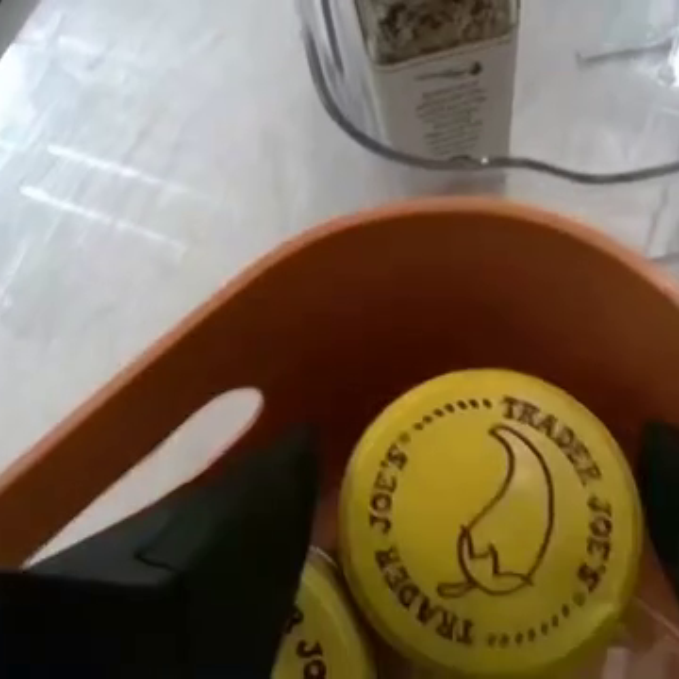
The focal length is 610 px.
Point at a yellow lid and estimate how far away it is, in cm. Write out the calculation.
Location: (491, 502)
Edges: (340, 522), (640, 522)
Span in pixels = 640 - 340 = 300 px
Physical span: about 4.7 cm
Depth = focal length * physical span / span in pixels = 610 * 4.7 / 300 = 9.6 cm
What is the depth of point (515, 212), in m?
0.10
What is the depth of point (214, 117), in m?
0.25
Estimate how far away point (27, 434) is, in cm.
22.3
